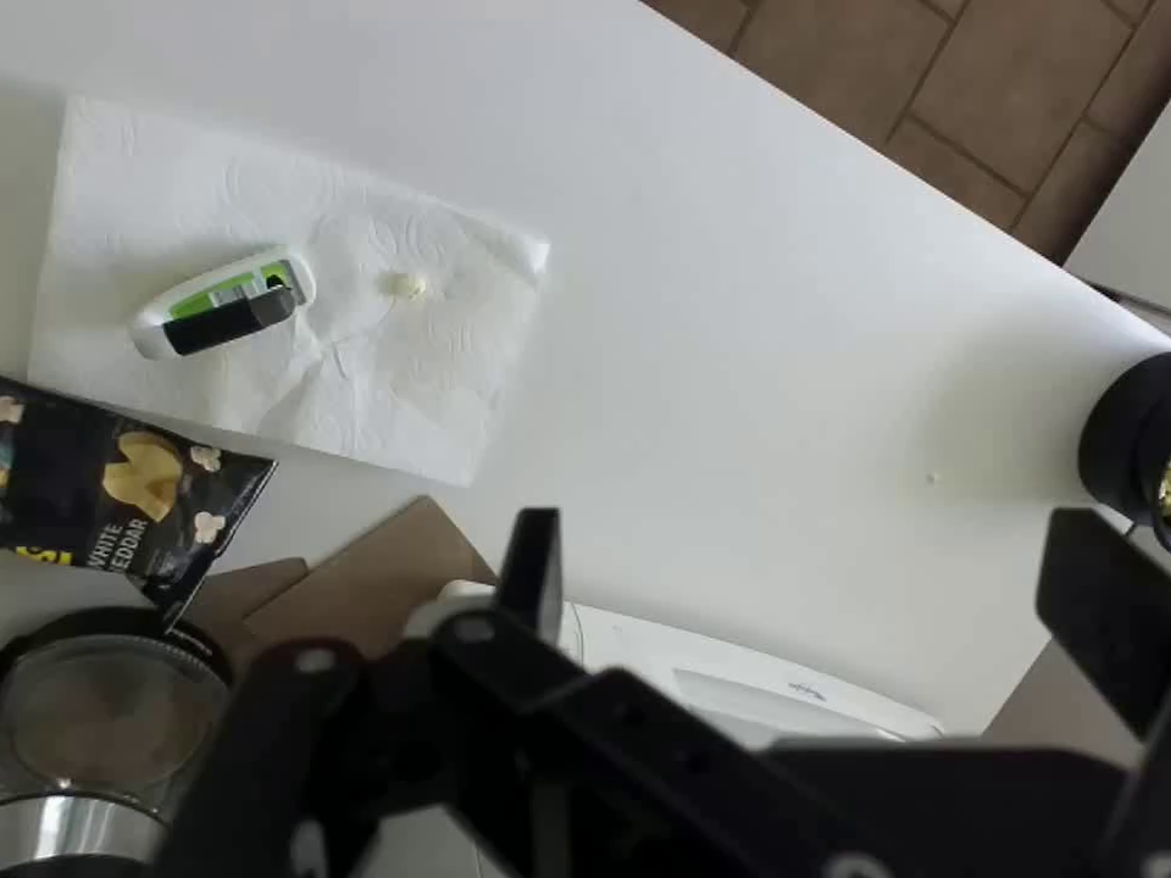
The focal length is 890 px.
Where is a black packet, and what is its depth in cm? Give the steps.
Location: (75, 487)
Edges: (69, 564), (116, 411)
Apparent size = sqrt((116 - 69)^2 + (564 - 411)^2) = 160 px
Actual size: about 9.5 cm
Distance = focal length * actual size / apparent size = 890 * 9.5 / 160 = 52.8 cm
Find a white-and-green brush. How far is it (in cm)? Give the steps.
Location: (218, 305)
Edges: (134, 340), (311, 271)
Apparent size = sqrt((311 - 134)^2 + (340 - 271)^2) = 190 px
Actual size: about 10.3 cm
Distance = focal length * actual size / apparent size = 890 * 10.3 / 190 = 48.2 cm
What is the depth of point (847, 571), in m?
0.79
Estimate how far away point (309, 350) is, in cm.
56.2
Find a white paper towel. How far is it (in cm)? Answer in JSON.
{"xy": [476, 365], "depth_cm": 60.9}
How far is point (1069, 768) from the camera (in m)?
0.09
